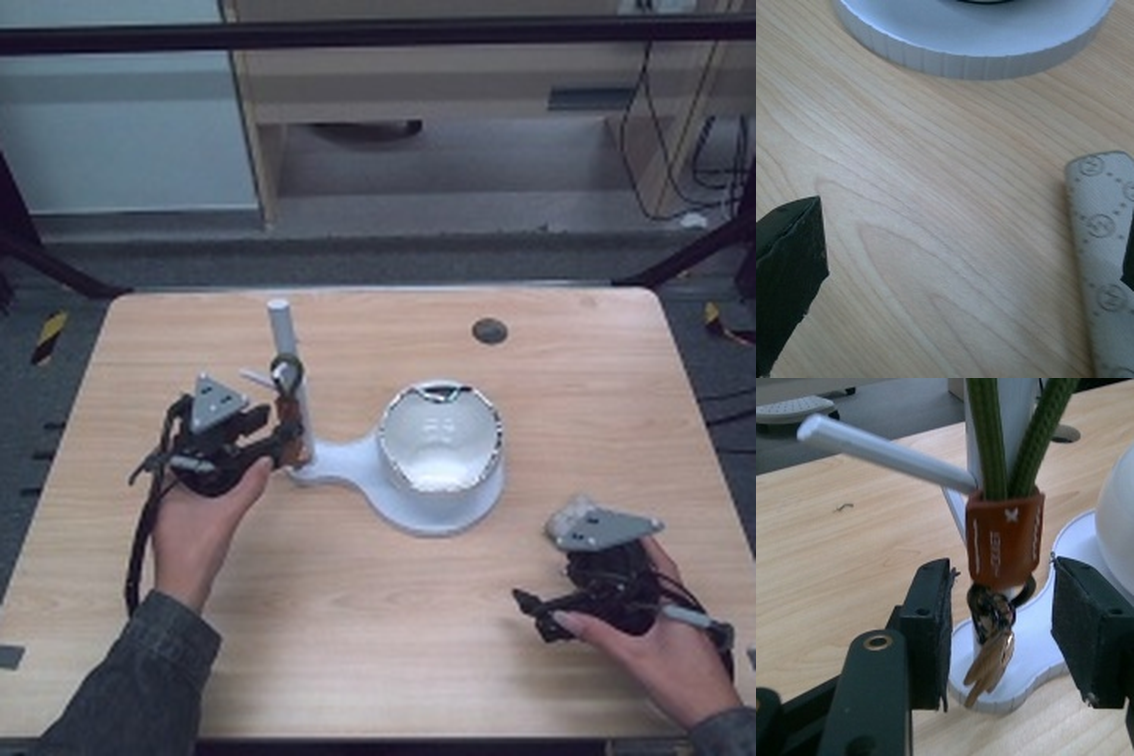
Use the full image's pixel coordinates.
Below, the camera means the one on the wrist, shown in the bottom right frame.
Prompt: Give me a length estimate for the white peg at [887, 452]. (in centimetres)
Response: 5.2 centimetres, roughly.

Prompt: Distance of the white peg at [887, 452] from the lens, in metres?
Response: Roughly 0.094 metres from the viewpoint.

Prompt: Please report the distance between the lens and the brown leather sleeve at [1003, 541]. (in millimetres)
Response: Its depth is about 110 millimetres.

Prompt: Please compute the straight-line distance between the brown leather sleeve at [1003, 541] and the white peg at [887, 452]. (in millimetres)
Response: My estimate is 44 millimetres.

